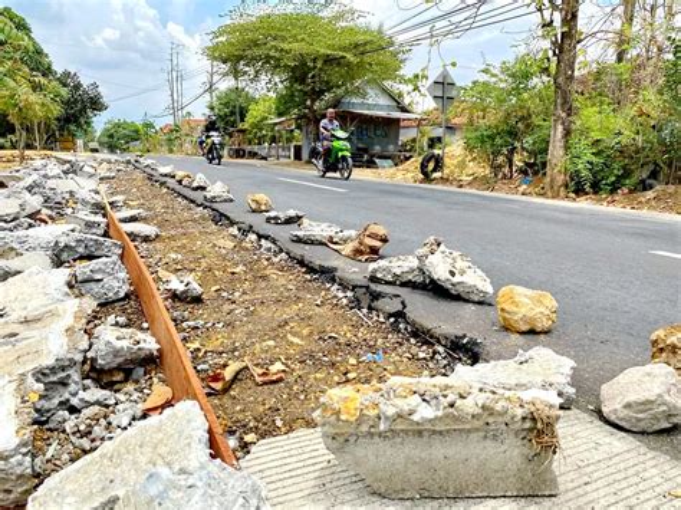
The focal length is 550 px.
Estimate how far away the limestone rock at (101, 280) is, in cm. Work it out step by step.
Edges: (74, 280), (129, 280)
Actual size ≈ 34.5 cm
Size in pixels = 129 − 74 = 55 px
Distance from the camera = focal length × actual size ÷ size in pixels = 550 × 34.5 ÷ 55 = 345.0 cm
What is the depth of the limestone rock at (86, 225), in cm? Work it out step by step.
Edges: (65, 220), (107, 227)
Actual size ≈ 41.4 cm
Size in pixels = √((107 − 65)² + (227 − 220)²) = 43 px
Distance from the camera = focal length × actual size ÷ size in pixels = 550 × 41.4 ÷ 43 = 529.5 cm
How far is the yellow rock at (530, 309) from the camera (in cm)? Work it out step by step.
Edges: (496, 308), (558, 308)
Actual size ≈ 29.3 cm
Size in pixels = 558 − 496 = 62 px
Distance from the camera = focal length × actual size ÷ size in pixels = 550 × 29.3 ÷ 62 = 259.9 cm
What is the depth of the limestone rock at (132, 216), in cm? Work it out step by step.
Edges: (115, 216), (145, 214)
Actual size ≈ 33.6 cm
Size in pixels = √((145 − 115)² + (216 − 214)²) = 30 px
Distance from the camera = focal length × actual size ÷ size in pixels = 550 × 33.6 ÷ 30 = 616.0 cm
